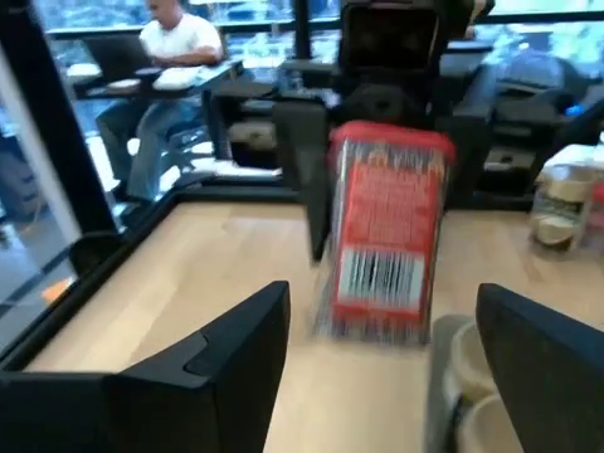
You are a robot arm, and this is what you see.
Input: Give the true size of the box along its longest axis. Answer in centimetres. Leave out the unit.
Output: 7.7
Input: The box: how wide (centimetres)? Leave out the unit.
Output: 4.0
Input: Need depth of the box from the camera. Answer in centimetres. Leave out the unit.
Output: 14.9
